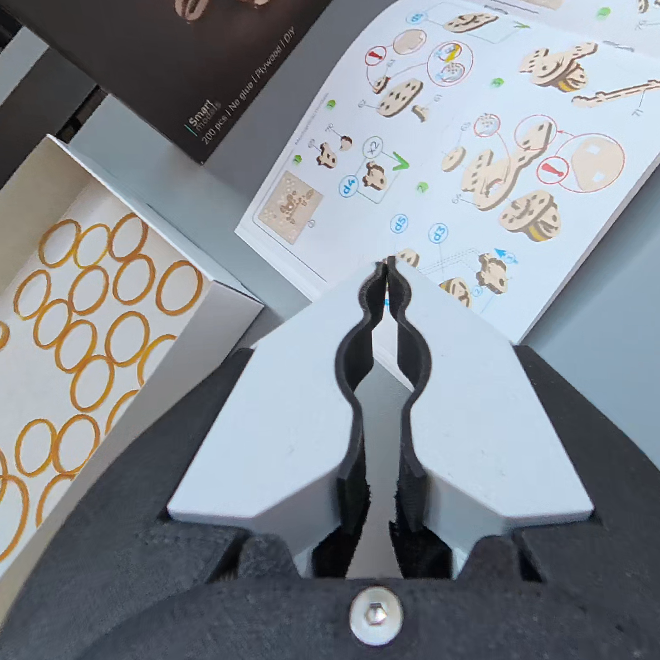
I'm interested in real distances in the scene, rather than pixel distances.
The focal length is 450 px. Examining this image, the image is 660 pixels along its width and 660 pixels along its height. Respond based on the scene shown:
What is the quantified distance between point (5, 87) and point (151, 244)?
0.848 ft

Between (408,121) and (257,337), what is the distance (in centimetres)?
11.2

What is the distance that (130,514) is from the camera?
7.1cm

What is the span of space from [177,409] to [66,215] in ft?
0.841

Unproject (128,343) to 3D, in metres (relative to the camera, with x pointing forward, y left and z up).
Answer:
(0.237, 0.095, -0.005)

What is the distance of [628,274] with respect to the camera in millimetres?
135

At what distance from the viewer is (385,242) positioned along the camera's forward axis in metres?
0.178

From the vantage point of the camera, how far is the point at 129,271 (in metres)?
0.252

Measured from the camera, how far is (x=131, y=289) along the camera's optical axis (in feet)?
0.813

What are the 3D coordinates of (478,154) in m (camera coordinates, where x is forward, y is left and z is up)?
(0.160, -0.057, 0.067)

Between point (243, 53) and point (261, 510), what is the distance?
0.756ft

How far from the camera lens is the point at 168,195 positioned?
256 millimetres

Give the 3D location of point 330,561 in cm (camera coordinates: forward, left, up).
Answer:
(16.1, -0.2, -7.8)

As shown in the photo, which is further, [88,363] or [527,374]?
[88,363]

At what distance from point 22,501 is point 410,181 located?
233 mm

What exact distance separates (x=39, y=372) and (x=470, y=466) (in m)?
0.259

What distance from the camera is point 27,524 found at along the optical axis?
23.7 centimetres

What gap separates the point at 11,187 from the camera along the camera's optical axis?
0.270m

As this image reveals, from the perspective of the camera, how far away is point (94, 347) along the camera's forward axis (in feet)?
0.816
